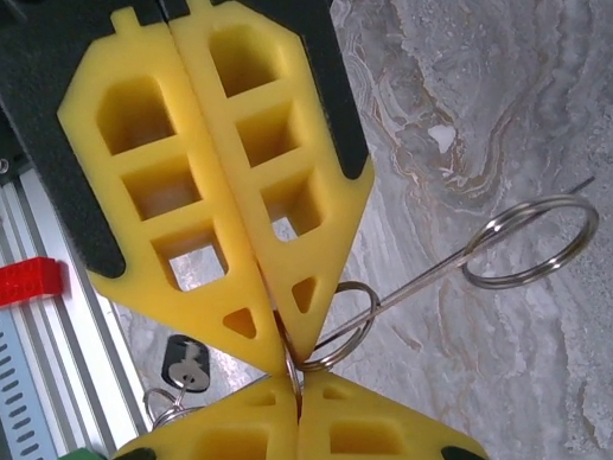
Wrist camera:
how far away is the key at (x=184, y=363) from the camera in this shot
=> 0.35 m
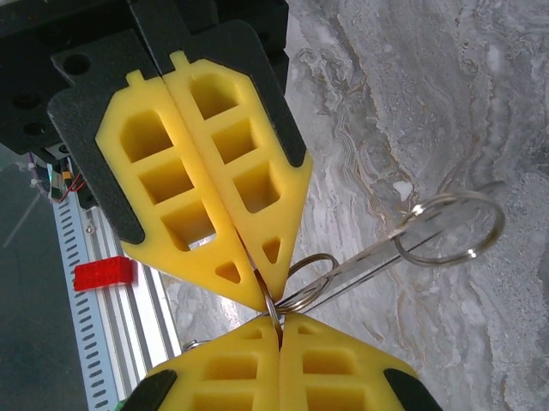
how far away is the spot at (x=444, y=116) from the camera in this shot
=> 0.36 m
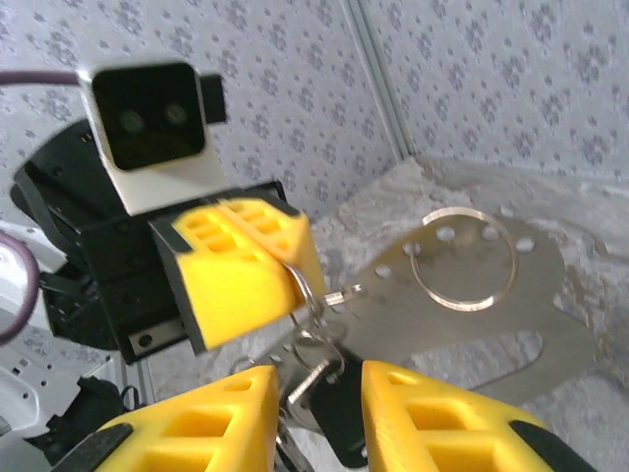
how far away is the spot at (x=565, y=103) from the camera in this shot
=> 0.57 m
